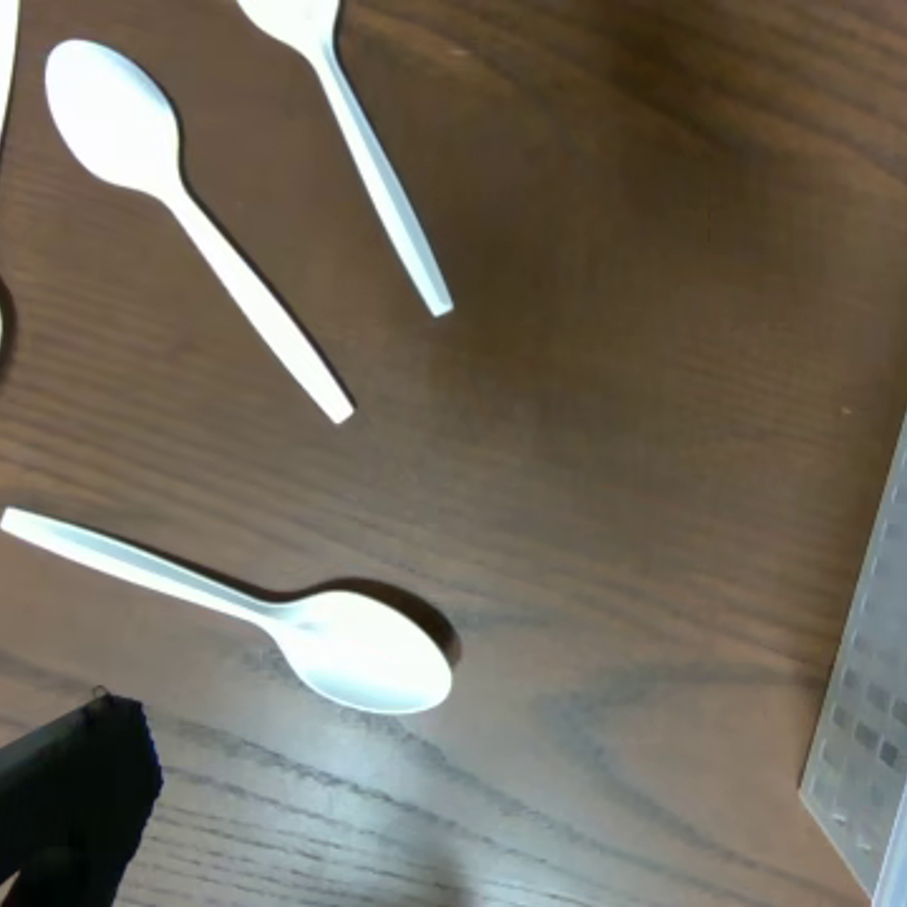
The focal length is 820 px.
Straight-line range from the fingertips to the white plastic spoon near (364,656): 206 millimetres.
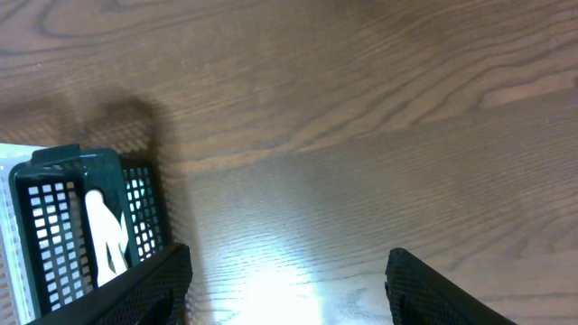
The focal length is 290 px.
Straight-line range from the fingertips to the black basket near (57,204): 380 millimetres.
